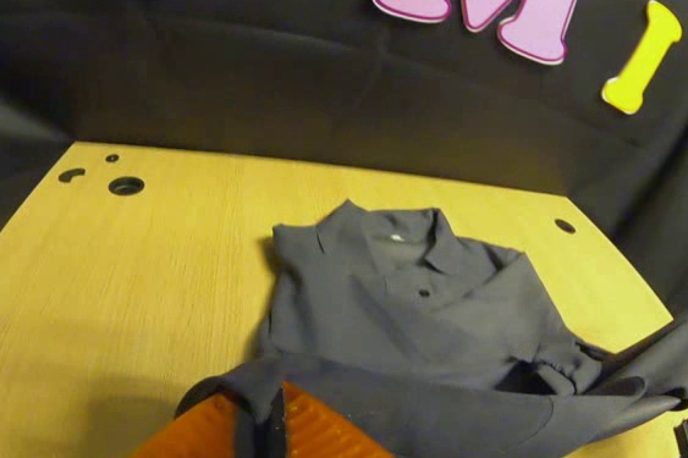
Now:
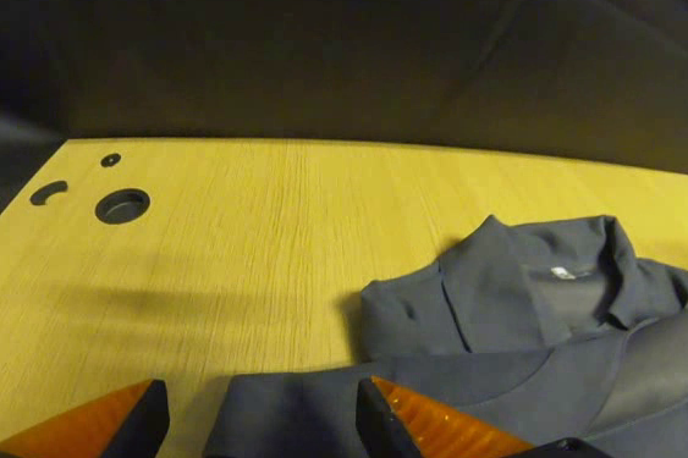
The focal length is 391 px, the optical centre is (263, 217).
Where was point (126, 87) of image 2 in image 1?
[133, 112]
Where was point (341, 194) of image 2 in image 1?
[260, 187]
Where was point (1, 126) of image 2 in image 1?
[30, 125]
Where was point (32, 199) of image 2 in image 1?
[58, 180]
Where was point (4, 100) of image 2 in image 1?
[43, 109]
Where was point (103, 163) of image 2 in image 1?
[107, 159]
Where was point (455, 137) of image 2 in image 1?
[337, 158]
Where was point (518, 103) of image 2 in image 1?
[379, 136]
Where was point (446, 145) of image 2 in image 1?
[332, 163]
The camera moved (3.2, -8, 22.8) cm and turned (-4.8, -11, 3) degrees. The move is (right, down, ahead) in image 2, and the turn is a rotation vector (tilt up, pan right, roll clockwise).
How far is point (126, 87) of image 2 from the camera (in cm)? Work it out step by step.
Same point in image 1: (133, 112)
Lens distortion: too large to triangulate
Estimated depth: about 35.3 cm
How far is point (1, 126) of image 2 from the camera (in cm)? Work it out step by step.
Same point in image 1: (30, 125)
Lens distortion: too large to triangulate
Estimated depth: about 38.7 cm
